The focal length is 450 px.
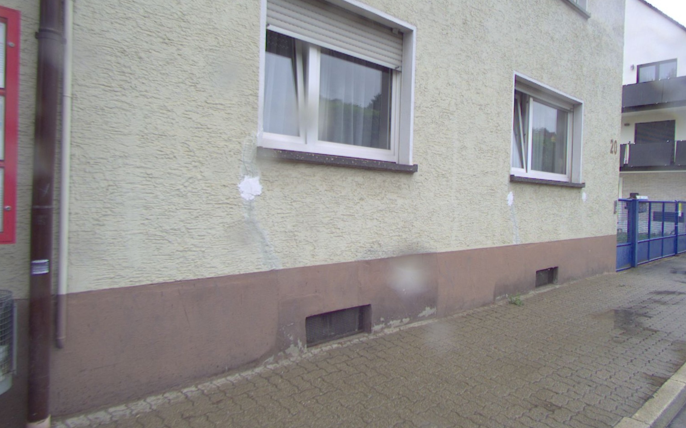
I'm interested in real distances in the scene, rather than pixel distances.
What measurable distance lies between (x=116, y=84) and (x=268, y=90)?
1477 millimetres

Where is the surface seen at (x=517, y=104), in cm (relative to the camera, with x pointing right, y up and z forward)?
(274, 165, 695)

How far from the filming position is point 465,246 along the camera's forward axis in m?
5.37

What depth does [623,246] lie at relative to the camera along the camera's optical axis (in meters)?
9.45

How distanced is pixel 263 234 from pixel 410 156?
195cm

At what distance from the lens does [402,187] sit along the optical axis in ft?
15.1

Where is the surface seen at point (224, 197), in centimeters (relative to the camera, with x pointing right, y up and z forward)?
(-86, 11, 332)

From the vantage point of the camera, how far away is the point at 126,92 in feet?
9.38

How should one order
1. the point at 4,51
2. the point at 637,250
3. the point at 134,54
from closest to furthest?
the point at 4,51, the point at 134,54, the point at 637,250

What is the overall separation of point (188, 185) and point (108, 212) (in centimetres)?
53

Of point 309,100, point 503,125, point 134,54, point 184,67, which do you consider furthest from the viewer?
point 503,125

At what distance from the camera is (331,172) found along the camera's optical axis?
395 centimetres

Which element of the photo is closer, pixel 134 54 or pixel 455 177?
pixel 134 54

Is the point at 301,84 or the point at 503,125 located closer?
the point at 301,84

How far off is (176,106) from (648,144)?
2420 cm

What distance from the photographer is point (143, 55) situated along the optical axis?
2.90m

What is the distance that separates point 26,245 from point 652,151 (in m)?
25.0

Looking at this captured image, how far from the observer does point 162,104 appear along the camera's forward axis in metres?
3.00

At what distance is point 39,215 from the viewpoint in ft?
8.10

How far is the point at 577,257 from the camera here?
753cm

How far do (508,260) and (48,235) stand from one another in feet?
17.2

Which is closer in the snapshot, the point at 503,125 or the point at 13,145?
the point at 13,145

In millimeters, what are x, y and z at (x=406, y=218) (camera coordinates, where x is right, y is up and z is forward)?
(662, -44, 4669)
